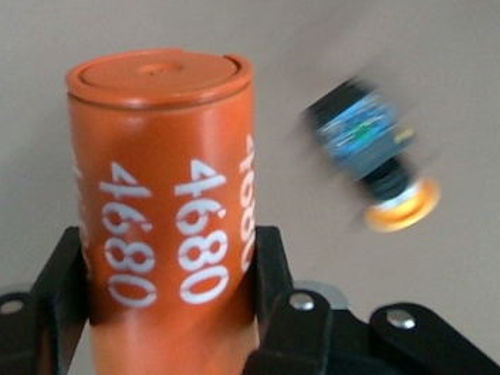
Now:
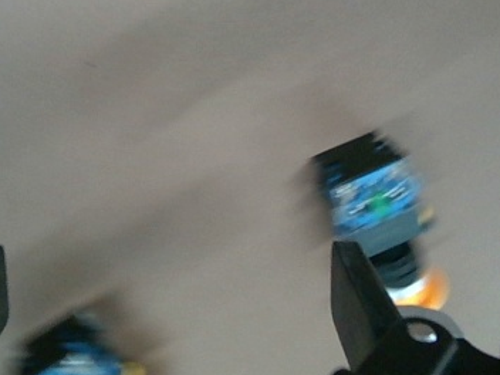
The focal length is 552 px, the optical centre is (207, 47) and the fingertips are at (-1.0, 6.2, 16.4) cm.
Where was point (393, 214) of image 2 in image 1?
[375, 138]
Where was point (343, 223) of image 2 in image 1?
[335, 154]
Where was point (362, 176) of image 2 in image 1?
[341, 113]
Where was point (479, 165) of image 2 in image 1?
[444, 84]
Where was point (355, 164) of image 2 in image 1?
[337, 104]
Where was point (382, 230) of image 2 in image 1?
[369, 152]
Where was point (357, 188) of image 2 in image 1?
[338, 123]
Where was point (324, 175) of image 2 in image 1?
[316, 120]
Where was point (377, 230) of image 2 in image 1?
[364, 153]
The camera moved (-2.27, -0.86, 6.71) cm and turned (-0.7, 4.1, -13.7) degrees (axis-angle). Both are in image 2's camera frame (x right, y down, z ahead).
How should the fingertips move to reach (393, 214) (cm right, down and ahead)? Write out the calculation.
Same point in image 1: (375, 138)
Lens distortion: small
With the camera's turn undone = (375, 138) rotated by (0.7, -4.1, 13.7) degrees = (308, 161)
Disparity in x = 308 − 393 = -85 px
Pixels from centre = 308 − 207 = 101 px
Depth = (focal length × move right − pixels from centre × move ahead) / disparity = (552 × (-2.27) − 101 × 6.71) / (-85) = (-1253.04 − 677.71) / (-85) = -1930.75 / (-85) = 22.7 cm
Right of the camera = (x − centre x) × depth / focal length = (393 − 207) × 22.7 / 552 = 7.6 cm
Down from the camera = (y − centre y) × depth / focal length = (214 − 47) × 22.7 / 552 = 6.9 cm
From the fingertips = (right, down, depth) − fingertips = (7.6, 6.9, 22.7) − (-1.0, 6.2, 16.4) = (8.6, 0.7, 6.3) cm
Between the fingers? no
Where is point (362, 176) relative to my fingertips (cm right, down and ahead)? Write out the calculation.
Same point in image 1: (341, 113)
Lens distortion: small
With the camera's turn undone = (341, 113) rotated by (0.7, -4.1, 13.7) degrees = (282, 130)
Disparity in x = 282 − 362 = -80 px
Pixels from centre = 282 − 207 = 75 px
Depth = (focal length × move right − pixels from centre × move ahead) / disparity = (552 × (-2.27) − 75 × 6.71) / (-80) = (-1253.04 − 503.25) / (-80) = -1756.29 / (-80) = 22.0 cm
Right of the camera = (x − centre x) × depth / focal length = (362 − 207) × 22.0 / 552 = 6.2 cm
Down from the camera = (y − centre y) × depth / focal length = (176 − 47) × 22.0 / 552 = 5.1 cm
From the fingertips = (right, down, depth) − fingertips = (6.2, 5.1, 22.0) − (-1.0, 6.2, 16.4) = (7.2, -1.1, 5.6) cm
Between the fingers? no
